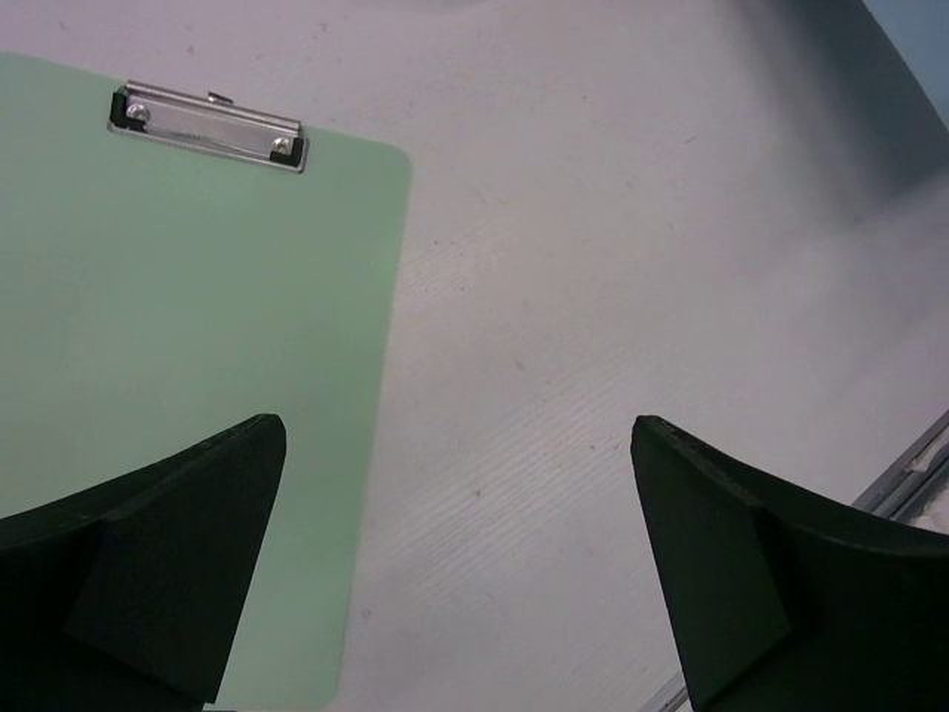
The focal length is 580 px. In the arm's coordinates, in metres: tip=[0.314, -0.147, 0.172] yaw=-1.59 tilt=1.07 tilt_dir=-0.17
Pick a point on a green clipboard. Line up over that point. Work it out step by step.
Green clipboard: at (178, 341)
Where the gripper would land: (383, 444)
Offset right in the image ~ -0.108 m
Offset up in the image ~ 0.052 m
Image right, in the arm's axes = (cos(yaw), sin(yaw)) = (cos(-1.59), sin(-1.59)) = (-0.019, -1.000)
Image up, in the arm's axes = (-sin(yaw), cos(yaw)) = (1.000, -0.019)
Move = offset right * image right + offset up * image up = -0.108 * (-0.019, -1.000) + 0.052 * (1.000, -0.019) = (0.054, 0.107) m
Goal = tip + move = (0.314, -0.147) + (0.054, 0.107) = (0.368, -0.040) m
Distance to move = sqrt(0.054**2 + 0.107**2) = 0.120 m
Lined up before moving (within 0.02 m)? 0.120 >= 0.02, so no
